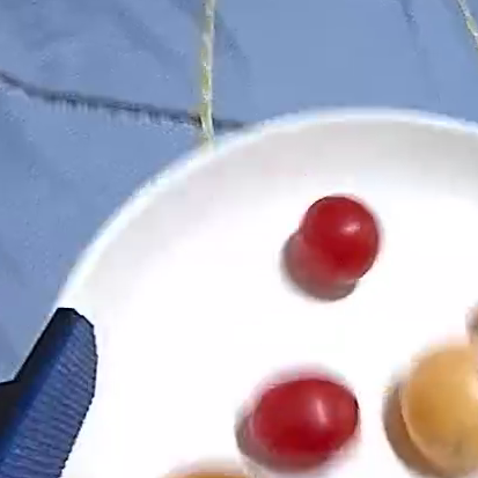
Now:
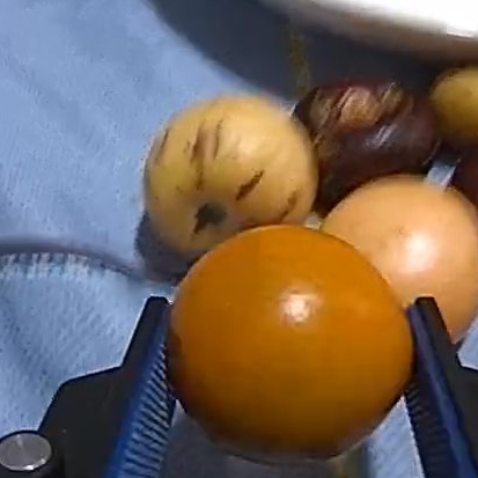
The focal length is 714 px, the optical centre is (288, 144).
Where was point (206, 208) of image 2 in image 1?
out of view
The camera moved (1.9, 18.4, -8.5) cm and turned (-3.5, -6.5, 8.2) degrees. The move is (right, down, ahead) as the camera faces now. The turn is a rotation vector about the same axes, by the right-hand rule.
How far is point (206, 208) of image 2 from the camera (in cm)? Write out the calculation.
Match in image 1: out of view, so can't triangulate
Depth by eye: about 16.3 cm
